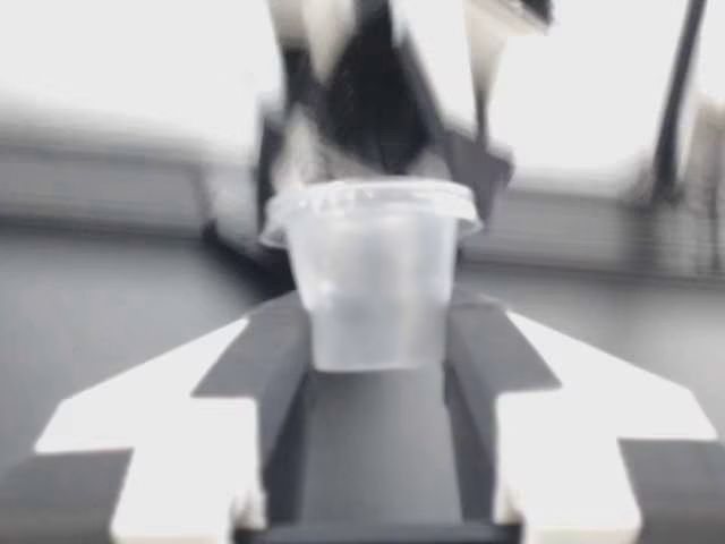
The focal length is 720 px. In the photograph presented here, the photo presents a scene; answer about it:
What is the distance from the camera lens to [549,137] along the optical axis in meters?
0.804

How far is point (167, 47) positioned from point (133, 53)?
3.8cm

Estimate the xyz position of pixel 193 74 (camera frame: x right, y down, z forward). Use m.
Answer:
(-0.218, -0.220, 0.820)

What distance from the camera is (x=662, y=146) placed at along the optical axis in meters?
0.719

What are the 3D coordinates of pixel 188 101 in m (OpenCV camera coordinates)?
(-0.225, -0.191, 0.829)

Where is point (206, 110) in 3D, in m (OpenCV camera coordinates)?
(-0.206, -0.182, 0.835)

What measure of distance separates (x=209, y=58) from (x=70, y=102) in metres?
0.164

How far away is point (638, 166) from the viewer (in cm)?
77.5

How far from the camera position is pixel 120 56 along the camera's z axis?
2.633 feet

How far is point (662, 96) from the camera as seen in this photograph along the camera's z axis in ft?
2.441

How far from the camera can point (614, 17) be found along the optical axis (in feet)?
2.438

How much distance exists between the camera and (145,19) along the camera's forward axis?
0.791 meters

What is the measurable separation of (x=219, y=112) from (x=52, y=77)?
18.4 centimetres

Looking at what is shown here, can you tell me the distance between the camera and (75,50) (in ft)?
2.611

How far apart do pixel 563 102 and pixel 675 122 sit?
128 millimetres

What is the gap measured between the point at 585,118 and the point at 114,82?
20.60 inches

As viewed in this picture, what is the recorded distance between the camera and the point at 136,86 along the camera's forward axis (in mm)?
816
